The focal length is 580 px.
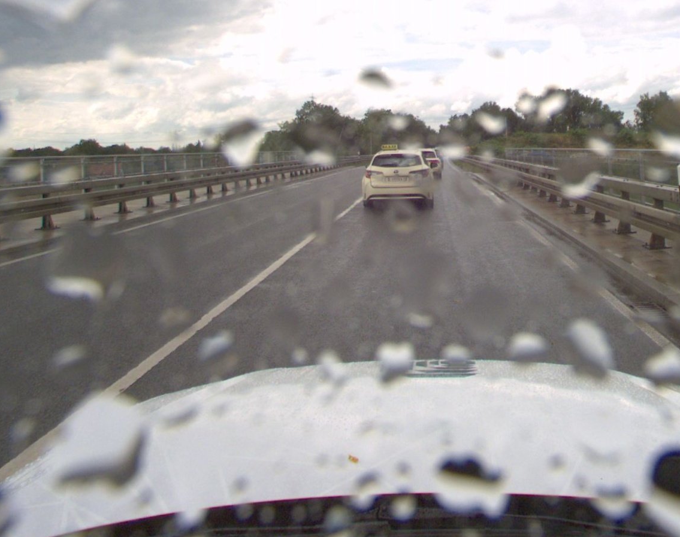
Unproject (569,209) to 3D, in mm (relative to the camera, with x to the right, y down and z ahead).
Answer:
(4853, -1177, 11776)

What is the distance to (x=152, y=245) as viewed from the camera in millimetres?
10133

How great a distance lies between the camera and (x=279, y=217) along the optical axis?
13449 mm

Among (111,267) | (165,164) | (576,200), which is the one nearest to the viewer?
(111,267)

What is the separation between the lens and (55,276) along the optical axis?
7850 millimetres

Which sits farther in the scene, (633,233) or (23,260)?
(23,260)

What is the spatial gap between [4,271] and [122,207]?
21.1 feet

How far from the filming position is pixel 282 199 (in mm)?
17118

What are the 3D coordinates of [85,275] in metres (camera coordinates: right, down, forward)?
(-3.03, 0.01, 7.75)

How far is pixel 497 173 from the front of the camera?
25340 millimetres

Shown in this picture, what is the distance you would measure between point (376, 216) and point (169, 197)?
21.3ft

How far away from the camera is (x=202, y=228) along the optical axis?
11752 mm

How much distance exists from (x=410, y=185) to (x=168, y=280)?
24.9ft

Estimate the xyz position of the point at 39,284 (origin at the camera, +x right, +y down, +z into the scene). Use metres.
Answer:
(-3.34, 0.10, 7.33)

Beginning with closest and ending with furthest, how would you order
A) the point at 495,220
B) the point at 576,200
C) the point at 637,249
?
the point at 637,249 → the point at 576,200 → the point at 495,220

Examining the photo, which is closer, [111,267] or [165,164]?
[111,267]

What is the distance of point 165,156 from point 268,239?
14904 mm

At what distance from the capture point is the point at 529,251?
7.99 m

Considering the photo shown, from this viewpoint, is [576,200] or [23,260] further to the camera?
[576,200]

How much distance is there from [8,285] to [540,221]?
8.34 meters

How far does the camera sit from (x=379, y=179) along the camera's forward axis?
1350cm

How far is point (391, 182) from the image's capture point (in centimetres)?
1343

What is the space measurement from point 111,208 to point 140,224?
354 cm
